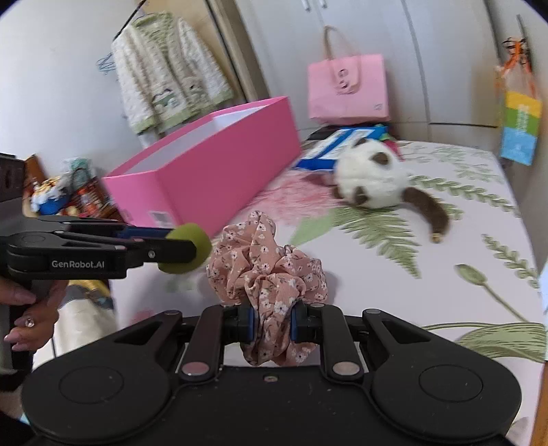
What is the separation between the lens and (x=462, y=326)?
0.436ft

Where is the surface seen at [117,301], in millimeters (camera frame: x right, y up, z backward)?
(-192, -78, -272)

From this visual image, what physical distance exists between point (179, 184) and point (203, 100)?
114.9cm

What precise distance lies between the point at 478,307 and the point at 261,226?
17.1cm

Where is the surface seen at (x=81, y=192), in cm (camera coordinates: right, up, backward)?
(-105.4, 25.5, -112.4)

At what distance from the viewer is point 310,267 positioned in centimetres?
14.3

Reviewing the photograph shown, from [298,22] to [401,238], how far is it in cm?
107.5

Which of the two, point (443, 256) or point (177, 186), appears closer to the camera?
point (443, 256)

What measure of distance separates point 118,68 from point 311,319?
1364 mm

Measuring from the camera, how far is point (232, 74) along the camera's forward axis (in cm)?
120.7

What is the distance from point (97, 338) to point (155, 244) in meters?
0.70

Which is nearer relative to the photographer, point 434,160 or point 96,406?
point 96,406

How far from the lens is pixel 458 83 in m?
0.65

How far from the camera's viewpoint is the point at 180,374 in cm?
5.4

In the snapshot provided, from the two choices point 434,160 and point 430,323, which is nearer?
point 430,323

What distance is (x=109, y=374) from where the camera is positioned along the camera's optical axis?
4.8 centimetres

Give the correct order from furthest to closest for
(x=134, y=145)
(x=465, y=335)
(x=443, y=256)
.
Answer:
(x=134, y=145) → (x=443, y=256) → (x=465, y=335)

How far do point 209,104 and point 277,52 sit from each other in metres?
0.46

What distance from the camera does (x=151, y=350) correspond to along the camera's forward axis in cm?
6.2

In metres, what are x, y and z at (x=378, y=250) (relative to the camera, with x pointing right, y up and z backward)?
(0.098, -0.010, -0.217)

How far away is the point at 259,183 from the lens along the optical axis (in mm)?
376

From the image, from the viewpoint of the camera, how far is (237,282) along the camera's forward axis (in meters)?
0.13

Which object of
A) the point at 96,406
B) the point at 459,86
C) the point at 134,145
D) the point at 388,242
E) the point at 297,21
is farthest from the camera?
the point at 134,145
